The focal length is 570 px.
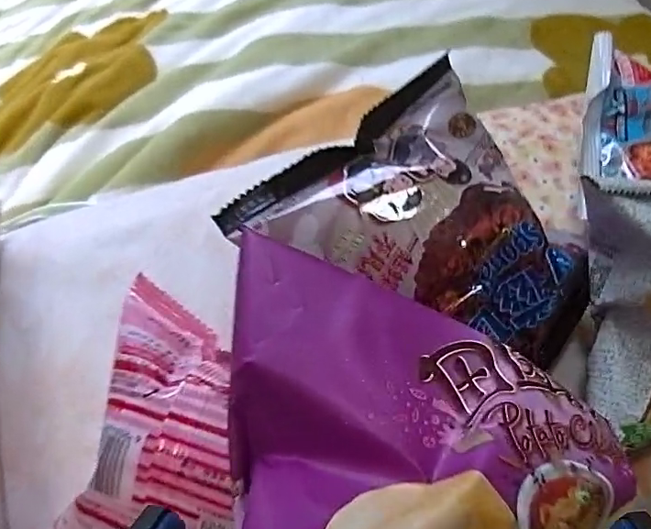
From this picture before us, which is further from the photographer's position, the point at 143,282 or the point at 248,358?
the point at 143,282

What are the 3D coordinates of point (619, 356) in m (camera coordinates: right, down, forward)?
(0.102, 0.030, 0.177)

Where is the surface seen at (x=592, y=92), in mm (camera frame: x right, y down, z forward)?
(118, -84, 232)

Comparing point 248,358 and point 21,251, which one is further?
point 21,251

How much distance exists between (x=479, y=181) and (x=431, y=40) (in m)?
0.534

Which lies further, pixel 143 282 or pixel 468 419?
pixel 143 282

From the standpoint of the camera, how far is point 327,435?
0.121 metres

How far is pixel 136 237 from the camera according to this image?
27.5 cm

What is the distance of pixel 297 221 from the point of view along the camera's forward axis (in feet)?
0.590

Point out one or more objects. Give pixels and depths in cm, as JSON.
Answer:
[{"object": "purple potato chips bag", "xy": [400, 499], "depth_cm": 10.5}, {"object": "pink striped packet", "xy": [166, 435], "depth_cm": 15.2}]

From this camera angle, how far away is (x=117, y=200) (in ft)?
0.959

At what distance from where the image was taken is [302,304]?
141mm

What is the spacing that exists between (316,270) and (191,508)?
75 millimetres

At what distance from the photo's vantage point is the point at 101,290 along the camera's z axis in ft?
0.844

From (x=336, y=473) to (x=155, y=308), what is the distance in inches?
4.03

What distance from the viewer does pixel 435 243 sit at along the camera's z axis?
17.5 cm

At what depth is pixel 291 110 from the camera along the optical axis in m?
0.589
